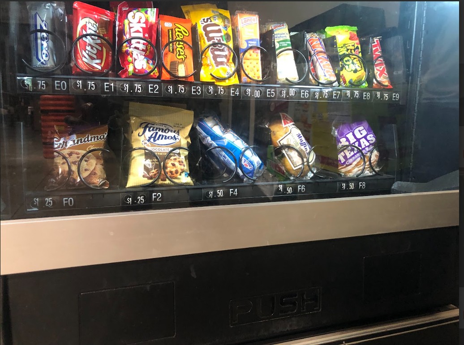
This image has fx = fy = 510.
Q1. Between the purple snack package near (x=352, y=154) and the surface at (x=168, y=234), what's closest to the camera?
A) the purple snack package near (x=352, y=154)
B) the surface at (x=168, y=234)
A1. B

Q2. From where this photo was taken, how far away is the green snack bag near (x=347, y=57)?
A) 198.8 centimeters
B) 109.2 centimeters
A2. B

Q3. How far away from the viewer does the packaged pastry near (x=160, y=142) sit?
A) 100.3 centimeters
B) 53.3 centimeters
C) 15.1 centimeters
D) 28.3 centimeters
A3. A

